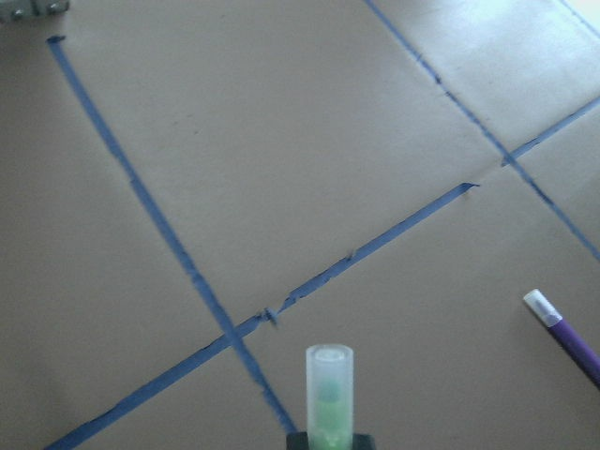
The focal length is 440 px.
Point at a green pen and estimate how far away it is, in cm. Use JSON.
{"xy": [330, 361], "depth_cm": 15.0}
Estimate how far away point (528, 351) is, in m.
0.400
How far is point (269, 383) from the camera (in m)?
0.328
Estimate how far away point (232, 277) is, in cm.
35.4
